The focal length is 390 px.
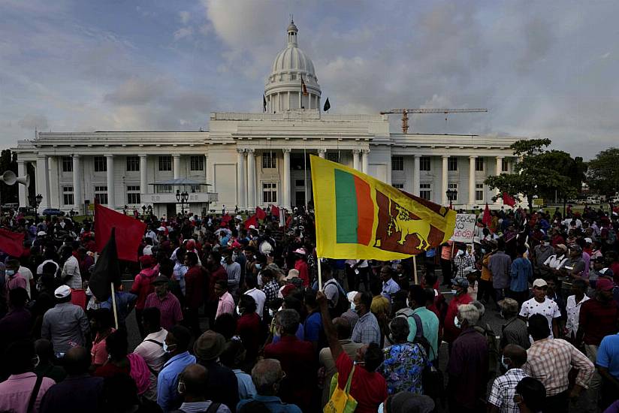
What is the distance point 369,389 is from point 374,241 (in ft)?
7.70

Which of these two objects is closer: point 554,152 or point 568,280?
point 568,280

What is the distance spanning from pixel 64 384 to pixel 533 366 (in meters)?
4.43

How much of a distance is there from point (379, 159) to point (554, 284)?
45394mm

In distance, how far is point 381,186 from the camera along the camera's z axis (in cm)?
568

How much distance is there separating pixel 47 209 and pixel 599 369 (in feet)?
165

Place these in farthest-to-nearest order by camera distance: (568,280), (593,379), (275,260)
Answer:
1. (275,260)
2. (568,280)
3. (593,379)

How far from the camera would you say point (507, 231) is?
572 inches

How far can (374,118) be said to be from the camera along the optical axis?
172 feet

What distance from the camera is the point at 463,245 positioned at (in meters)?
11.3

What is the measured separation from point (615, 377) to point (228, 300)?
194 inches

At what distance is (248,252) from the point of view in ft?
30.0

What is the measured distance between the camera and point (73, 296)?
6.11m

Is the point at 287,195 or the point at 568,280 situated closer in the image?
the point at 568,280

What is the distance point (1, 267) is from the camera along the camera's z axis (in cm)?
831

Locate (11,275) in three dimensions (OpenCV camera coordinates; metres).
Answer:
(-5.71, 1.32, 7.54)

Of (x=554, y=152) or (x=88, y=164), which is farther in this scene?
(x=88, y=164)

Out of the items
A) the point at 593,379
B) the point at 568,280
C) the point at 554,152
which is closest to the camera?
the point at 593,379

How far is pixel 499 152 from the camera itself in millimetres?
54781

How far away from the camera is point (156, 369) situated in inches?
172

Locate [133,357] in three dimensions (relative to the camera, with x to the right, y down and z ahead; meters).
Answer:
(-1.83, 1.57, 4.09)

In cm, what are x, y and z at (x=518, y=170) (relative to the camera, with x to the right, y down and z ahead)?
(1931, -329, 3631)

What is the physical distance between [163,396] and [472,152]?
2258 inches
